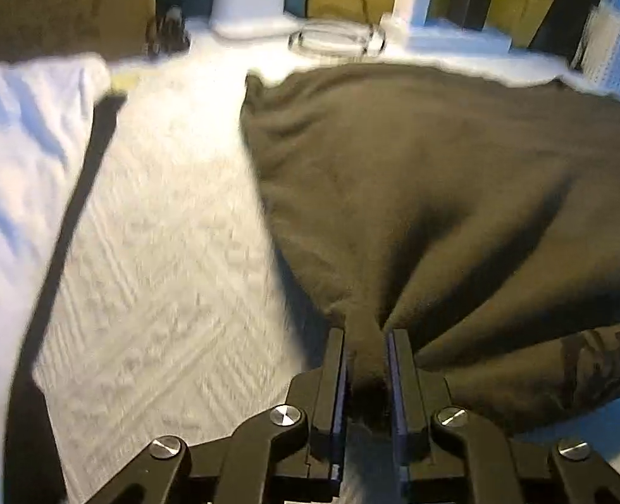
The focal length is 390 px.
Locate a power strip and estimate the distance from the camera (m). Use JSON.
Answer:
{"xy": [448, 37], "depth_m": 0.416}

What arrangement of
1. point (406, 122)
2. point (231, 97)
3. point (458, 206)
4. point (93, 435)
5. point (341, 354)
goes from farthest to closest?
point (231, 97), point (406, 122), point (458, 206), point (93, 435), point (341, 354)

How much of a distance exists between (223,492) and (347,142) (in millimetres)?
203

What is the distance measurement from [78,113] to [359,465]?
282 mm

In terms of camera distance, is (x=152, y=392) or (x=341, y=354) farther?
(x=152, y=392)

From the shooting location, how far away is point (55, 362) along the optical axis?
0.485ft

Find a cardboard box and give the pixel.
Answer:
[43, 8]

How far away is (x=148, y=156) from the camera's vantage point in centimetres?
24.7

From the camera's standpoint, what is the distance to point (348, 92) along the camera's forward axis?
0.274 meters

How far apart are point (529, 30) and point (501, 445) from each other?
62.2cm

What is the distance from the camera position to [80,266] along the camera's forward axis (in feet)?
0.602

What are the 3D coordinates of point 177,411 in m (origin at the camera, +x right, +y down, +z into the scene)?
(-0.055, 0.064, 0.142)

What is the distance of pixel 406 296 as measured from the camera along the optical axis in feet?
0.525

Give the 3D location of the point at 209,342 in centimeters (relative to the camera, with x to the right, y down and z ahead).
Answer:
(-4.5, 3.9, 16.4)

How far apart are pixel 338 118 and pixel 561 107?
26.7 cm

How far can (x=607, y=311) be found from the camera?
149mm

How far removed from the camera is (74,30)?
29.6cm

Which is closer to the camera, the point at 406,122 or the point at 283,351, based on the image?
the point at 283,351

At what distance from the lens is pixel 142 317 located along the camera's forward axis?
0.554 ft

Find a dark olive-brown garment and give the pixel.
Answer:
(467, 192)

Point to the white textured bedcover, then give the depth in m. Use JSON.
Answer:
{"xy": [170, 255], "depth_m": 0.194}
